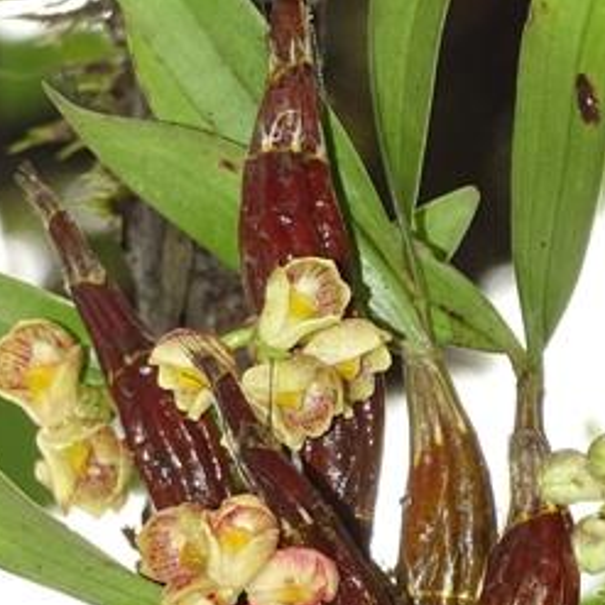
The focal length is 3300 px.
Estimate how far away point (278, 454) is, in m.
0.387
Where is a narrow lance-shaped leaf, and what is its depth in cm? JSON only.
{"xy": [226, 79], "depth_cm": 43.3}
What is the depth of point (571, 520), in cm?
38.8
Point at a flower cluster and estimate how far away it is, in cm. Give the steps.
Location: (292, 356)
Opposite edges: (175, 395), (378, 326)
Span in pixels = √((378 − 175)² + (395 − 326)²) = 214 px
Actual span ≈ 2.6 cm
Depth = focal length × actual span ÷ span in pixels = 3300 × 2.6 ÷ 214 = 40.1 cm
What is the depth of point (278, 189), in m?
0.400
